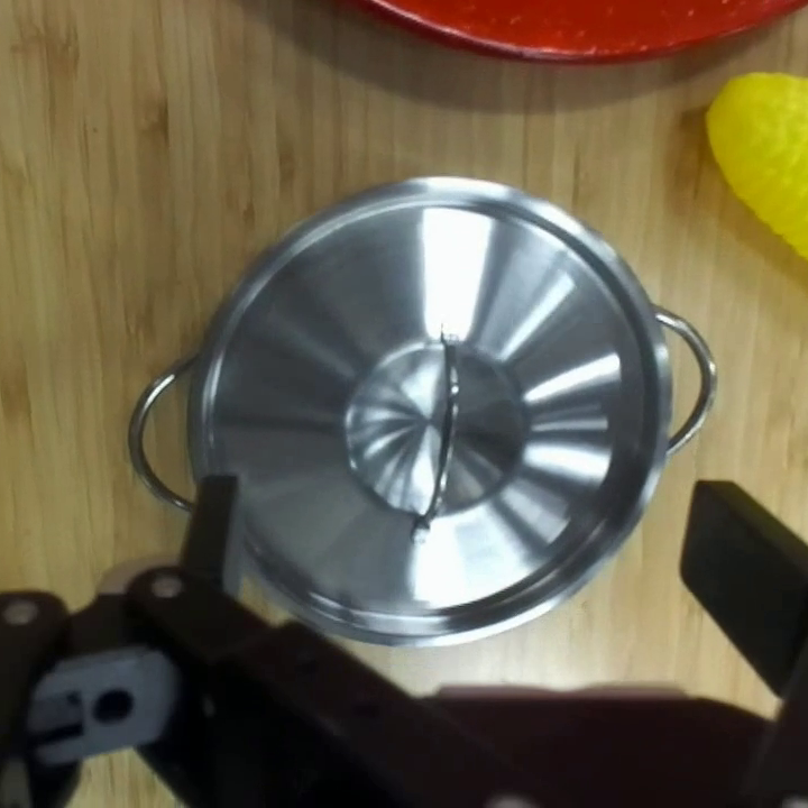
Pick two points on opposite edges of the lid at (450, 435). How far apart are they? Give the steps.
Actual size ≈ 11.6 cm
Edge pixels: (323, 213), (549, 606)
Size in the image = sqrt((549 - 323)^2 + (606 - 213)^2) = 453 px
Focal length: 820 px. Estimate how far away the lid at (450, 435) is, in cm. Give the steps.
Distance from the camera = focal length * actual size / size in the image = 820 * 11.6 / 453 = 21.0 cm
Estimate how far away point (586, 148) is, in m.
0.246
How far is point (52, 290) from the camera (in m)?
0.247
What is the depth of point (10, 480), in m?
0.261
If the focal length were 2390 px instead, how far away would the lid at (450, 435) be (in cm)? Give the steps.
Distance from the camera = focal length * actual size / size in the image = 2390 * 11.6 / 453 = 61.2 cm
